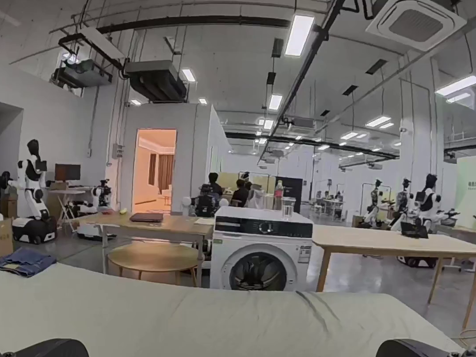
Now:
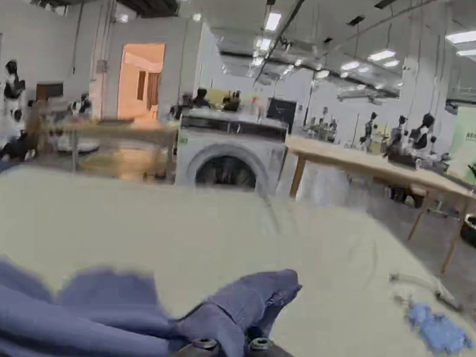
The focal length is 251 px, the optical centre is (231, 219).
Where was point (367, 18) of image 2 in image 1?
[361, 86]
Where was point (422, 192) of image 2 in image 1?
[435, 256]
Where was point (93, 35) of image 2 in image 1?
[108, 118]
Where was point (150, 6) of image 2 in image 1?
[162, 92]
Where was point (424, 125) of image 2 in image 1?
[428, 186]
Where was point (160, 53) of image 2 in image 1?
[172, 138]
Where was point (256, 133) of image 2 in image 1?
[285, 230]
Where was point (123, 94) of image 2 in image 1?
[138, 178]
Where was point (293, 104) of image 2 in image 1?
[299, 180]
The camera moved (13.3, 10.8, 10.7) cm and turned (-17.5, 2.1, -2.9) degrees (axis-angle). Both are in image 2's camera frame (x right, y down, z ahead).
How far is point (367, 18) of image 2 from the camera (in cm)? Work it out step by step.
Match in image 1: (361, 86)
Lens distortion: too large to triangulate
Depth by eye ≈ 560.0 cm
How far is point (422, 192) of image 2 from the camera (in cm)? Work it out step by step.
Match in image 1: (435, 256)
Lens distortion: too large to triangulate
Depth by eye ≈ 328.1 cm
